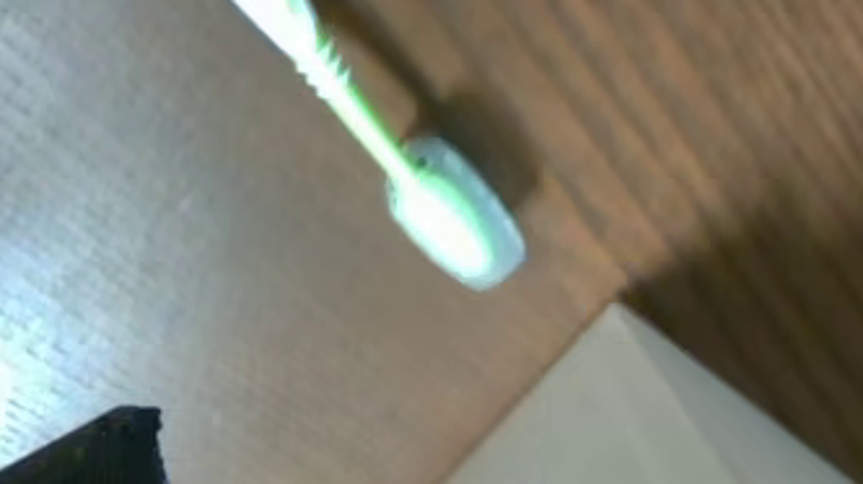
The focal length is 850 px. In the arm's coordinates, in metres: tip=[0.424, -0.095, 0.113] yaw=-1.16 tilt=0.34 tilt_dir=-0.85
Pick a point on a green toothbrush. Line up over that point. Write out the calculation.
Green toothbrush: pixel (454, 221)
Spot straight below the gripper: (395, 144)
Error right in the picture ≈ 0.011 m
Error up in the picture ≈ -0.019 m
Picture right, in the arm's axes = (cos(yaw), sin(yaw)) = (cos(-1.16), sin(-1.16)) = (0.399, -0.917)
Picture up, in the arm's axes = (-sin(yaw), cos(yaw)) = (0.917, 0.399)
Move = error right × picture right + error up × picture up = 0.011 × (0.399, -0.917) + (-0.019) × (0.917, 0.399) = (-0.013, -0.018) m
New position = tip + move = (0.424, -0.095) + (-0.013, -0.018) = (0.411, -0.113) m
Length of the move = √((-0.013)² + (-0.018)²) = 0.022 m
Lined up to begin with (within 0.02 m)? 0.022 ≥ 0.02, so no
